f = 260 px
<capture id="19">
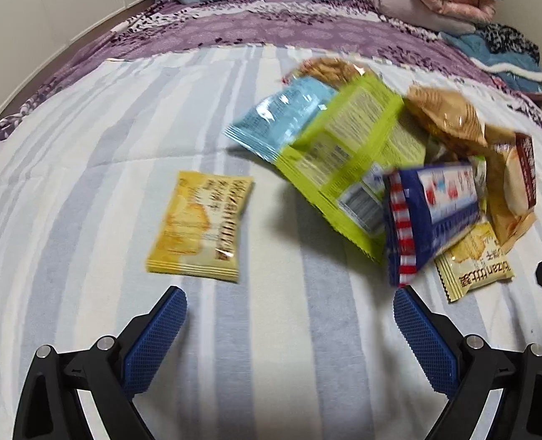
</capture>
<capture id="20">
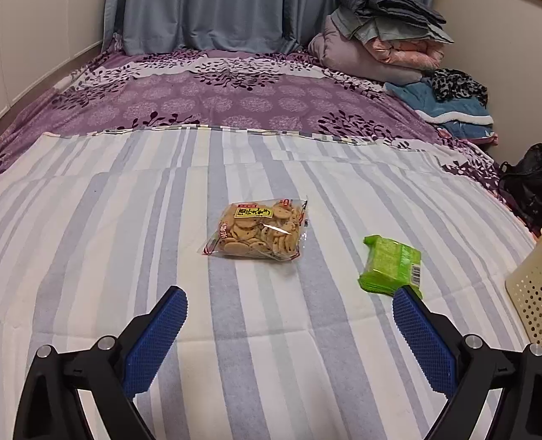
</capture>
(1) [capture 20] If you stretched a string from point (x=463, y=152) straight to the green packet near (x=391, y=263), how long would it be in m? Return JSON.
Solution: {"answer_m": 0.863}
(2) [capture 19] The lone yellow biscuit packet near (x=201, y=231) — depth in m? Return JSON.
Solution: {"answer_m": 0.143}
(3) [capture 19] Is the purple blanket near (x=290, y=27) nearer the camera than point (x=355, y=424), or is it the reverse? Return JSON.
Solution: {"answer": "point (x=355, y=424)"}
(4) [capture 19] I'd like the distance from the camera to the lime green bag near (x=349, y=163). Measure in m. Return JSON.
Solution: {"answer_m": 0.126}
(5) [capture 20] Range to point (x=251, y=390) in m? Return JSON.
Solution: {"answer_m": 0.165}
